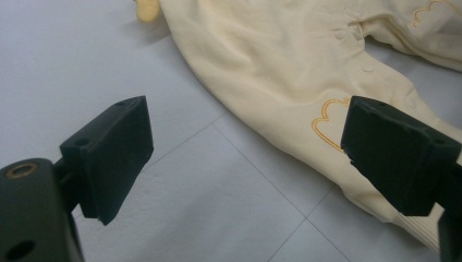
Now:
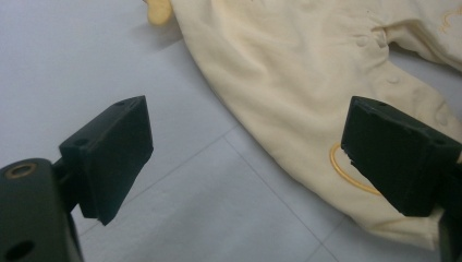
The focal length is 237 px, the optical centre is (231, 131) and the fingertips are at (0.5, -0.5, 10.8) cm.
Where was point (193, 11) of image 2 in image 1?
[180, 9]
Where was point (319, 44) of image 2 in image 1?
[301, 37]
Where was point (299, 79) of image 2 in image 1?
[281, 68]
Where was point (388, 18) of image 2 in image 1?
[364, 13]
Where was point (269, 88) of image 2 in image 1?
[254, 78]
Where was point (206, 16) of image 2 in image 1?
[193, 13]
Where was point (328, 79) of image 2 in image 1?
[308, 68]
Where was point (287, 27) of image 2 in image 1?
[270, 23]
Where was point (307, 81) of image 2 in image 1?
[289, 70]
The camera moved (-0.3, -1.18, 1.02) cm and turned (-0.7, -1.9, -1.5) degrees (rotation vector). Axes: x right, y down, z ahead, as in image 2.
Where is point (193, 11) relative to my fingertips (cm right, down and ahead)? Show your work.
In image 1: (180, 9)
Lens distortion: small
Corrected for the turn = (180, 9) rotated by (0.7, 1.9, 1.5) degrees = (191, 5)
Parallax in y = 5 - 11 = -6 px, too small to triangulate
Estimated depth ~ 19.2 cm
Right of the camera = (x - centre x) * depth / focal length = (193 - 231) * 19.2 / 237 = -3.1 cm
Down from the camera = (y - centre y) * depth / focal length = (11 - 131) * 19.2 / 237 = -9.7 cm
Offset = (right, down, depth) - fingertips = (-3.1, -9.7, 19.2) - (0.5, -0.5, 10.8) = (-3.6, -9.2, 8.4) cm
Between the fingers? no
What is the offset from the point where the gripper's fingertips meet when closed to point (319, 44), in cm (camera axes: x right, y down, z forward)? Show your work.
In image 1: (301, 37)
Lens distortion: small
Corrected for the turn = (301, 37) rotated by (0.7, 1.9, 1.5) degrees = (313, 35)
Parallax in y = 35 - 44 = -9 px, too small to triangulate
Estimated depth ~ 20.9 cm
Right of the camera = (x - centre x) * depth / focal length = (319 - 231) * 20.9 / 237 = 7.8 cm
Down from the camera = (y - centre y) * depth / focal length = (44 - 131) * 20.9 / 237 = -7.7 cm
Offset = (right, down, depth) - fingertips = (7.8, -7.7, 20.9) - (0.5, -0.5, 10.8) = (7.3, -7.2, 10.1) cm
Between the fingers? no
